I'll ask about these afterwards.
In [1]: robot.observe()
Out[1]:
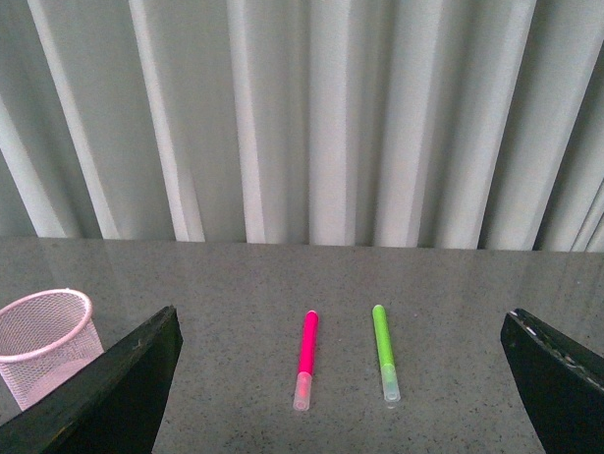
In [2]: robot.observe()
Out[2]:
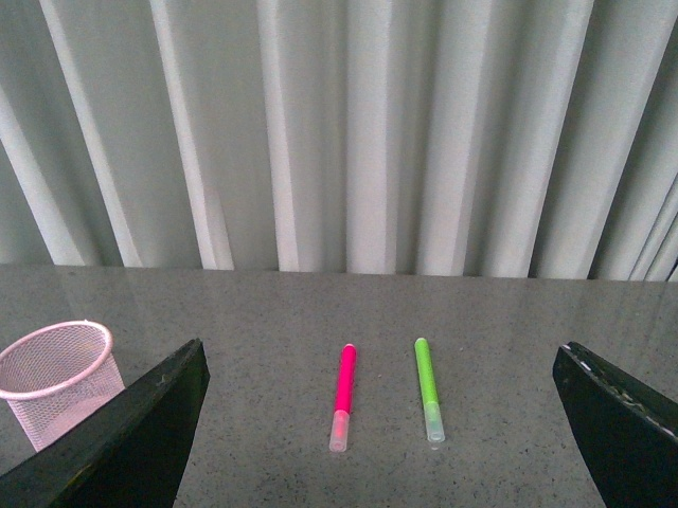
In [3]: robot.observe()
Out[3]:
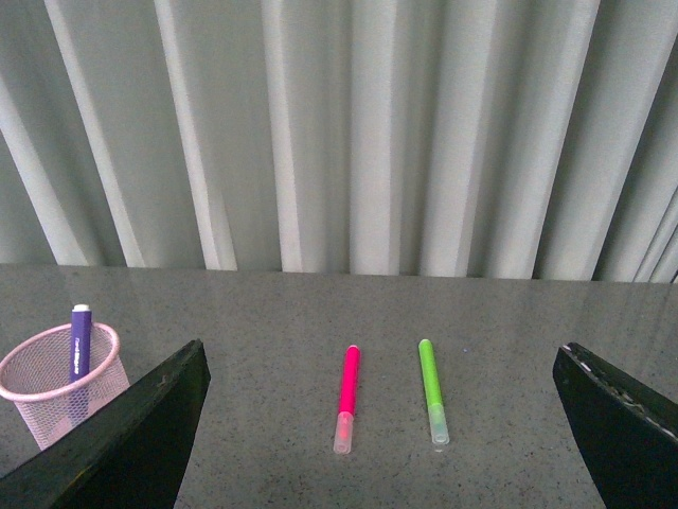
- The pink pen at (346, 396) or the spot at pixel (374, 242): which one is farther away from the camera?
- The spot at pixel (374, 242)
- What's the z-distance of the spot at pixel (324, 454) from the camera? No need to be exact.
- 0.38 m
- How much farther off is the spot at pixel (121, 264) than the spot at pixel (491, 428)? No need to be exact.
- 0.32 m
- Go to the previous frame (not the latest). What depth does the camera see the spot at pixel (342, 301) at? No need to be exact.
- 0.59 m
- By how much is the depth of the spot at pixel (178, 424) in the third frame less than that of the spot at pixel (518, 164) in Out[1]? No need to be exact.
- 0.49 m
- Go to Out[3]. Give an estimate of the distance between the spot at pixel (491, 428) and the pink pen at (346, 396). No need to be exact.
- 0.14 m
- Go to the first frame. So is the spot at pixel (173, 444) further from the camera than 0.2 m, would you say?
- Yes
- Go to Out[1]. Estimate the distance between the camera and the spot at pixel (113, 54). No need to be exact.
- 0.55 m
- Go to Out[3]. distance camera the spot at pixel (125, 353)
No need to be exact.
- 0.50 m
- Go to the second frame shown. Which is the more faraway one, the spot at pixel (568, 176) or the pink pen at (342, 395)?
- The spot at pixel (568, 176)
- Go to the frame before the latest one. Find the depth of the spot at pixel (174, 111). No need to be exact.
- 0.53 m
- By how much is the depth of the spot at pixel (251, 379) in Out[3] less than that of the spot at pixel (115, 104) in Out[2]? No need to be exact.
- 0.09 m
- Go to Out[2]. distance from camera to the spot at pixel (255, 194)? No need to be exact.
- 0.64 m
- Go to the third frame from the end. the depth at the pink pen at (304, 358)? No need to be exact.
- 0.42 m
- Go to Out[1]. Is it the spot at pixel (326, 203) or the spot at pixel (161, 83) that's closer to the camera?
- The spot at pixel (161, 83)
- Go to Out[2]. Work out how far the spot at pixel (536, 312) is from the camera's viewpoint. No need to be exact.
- 0.56 m
